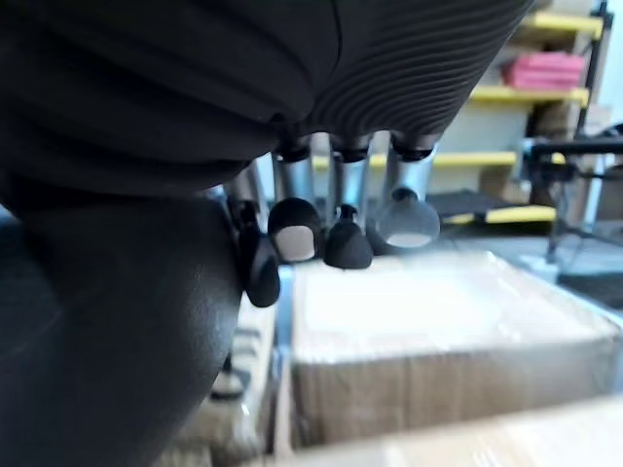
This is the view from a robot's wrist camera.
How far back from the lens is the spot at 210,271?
86 mm.

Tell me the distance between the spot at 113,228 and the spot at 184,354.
39 mm.

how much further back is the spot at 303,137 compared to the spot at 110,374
33 mm.

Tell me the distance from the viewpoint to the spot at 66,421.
61 mm.

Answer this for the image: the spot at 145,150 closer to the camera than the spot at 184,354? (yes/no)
Yes.

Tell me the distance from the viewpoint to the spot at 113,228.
65 mm.

